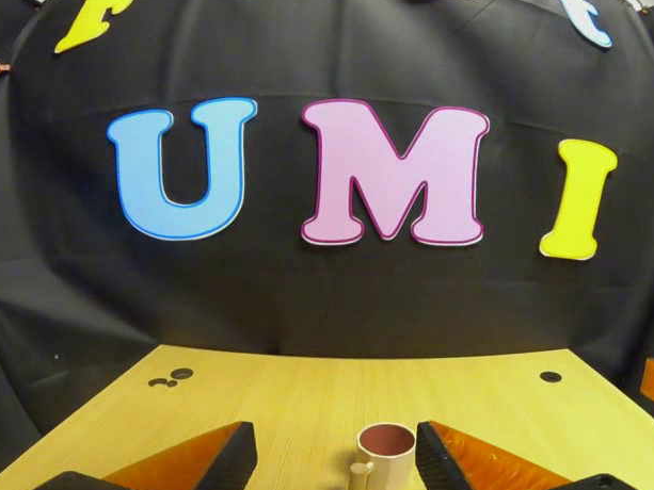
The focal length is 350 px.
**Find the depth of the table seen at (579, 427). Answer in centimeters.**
40.1 cm

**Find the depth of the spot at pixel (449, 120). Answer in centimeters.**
59.2 cm

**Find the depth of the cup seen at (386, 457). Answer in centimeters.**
31.0 cm

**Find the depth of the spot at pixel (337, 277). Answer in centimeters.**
68.6 cm

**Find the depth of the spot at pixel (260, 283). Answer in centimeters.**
69.6 cm

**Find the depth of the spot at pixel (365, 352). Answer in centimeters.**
73.3 cm

